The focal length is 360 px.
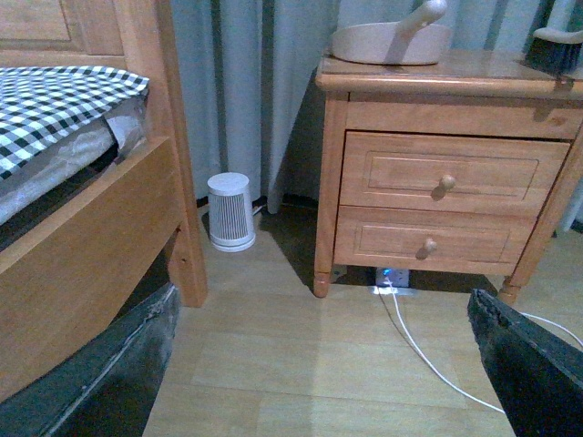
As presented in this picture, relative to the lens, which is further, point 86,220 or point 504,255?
point 504,255

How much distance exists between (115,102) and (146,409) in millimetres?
450

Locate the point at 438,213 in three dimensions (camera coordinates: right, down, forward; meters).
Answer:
(0.281, -0.019, 0.692)

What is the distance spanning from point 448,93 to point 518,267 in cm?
40.2

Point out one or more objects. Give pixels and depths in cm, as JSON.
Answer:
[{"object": "checked sheet", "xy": [55, 101], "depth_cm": 40.3}]

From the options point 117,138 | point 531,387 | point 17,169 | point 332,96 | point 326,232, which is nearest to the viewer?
point 531,387

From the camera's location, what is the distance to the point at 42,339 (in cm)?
33.4

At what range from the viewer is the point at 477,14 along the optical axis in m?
0.813

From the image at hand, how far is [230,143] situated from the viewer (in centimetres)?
98.0

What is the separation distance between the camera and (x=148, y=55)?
1.703 feet

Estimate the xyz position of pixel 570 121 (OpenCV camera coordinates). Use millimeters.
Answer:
(449, -164, 578)

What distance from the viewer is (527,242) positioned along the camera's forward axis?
0.706 metres

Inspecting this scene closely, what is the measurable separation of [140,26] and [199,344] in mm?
583

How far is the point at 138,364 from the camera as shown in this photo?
0.260 feet

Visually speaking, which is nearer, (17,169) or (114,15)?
(17,169)

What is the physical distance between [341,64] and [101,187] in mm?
472

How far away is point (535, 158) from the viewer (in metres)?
0.622

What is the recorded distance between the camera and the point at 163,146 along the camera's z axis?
0.573m
